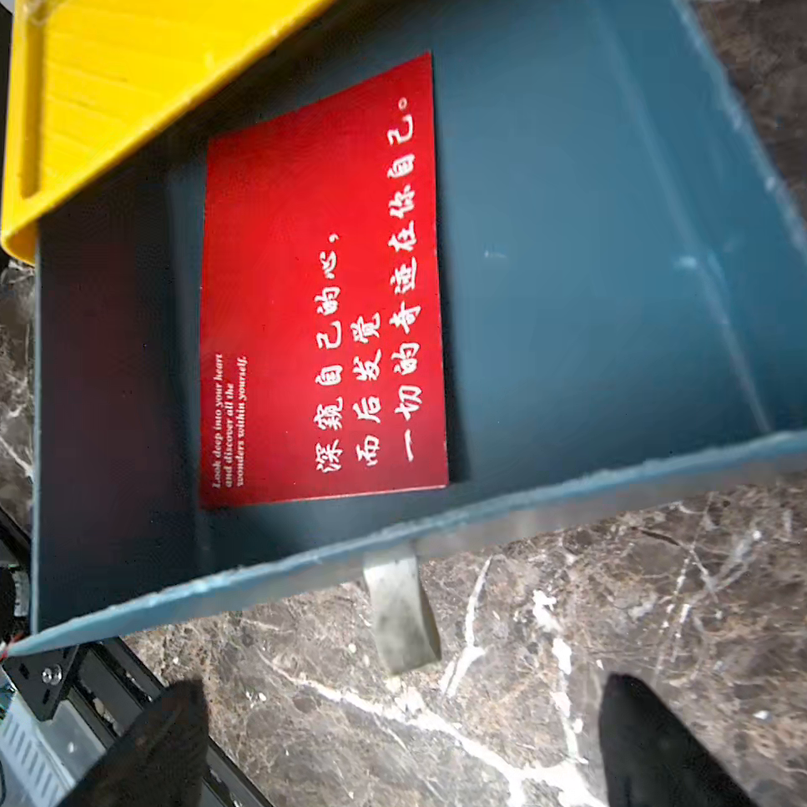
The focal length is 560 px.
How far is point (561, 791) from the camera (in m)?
0.263
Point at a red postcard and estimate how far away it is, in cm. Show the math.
Position in the image: (321, 284)
Opposite edges: (308, 106), (324, 497)
Size in pixels = sqrt((324 - 308)^2 + (497 - 106)^2) = 391 px
Real size ≈ 13.7 cm
Distance from the camera = focal length * real size / size in pixels = 560 * 13.7 / 391 = 19.6 cm
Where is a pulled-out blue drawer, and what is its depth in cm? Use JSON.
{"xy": [661, 365], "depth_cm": 14.3}
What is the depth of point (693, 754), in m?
0.073
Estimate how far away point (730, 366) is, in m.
0.135
